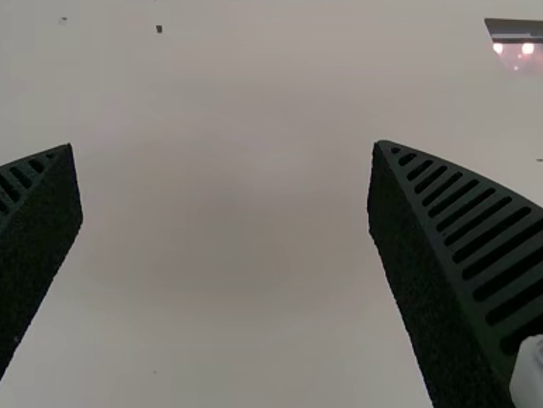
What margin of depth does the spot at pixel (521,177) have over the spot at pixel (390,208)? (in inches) 8 in
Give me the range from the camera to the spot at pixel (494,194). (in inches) 4 in
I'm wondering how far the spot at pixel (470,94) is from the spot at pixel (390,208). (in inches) 10 in
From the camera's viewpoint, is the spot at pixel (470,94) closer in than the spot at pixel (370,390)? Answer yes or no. no
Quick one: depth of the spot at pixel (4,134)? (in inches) 11 in
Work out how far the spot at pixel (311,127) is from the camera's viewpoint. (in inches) 13 in
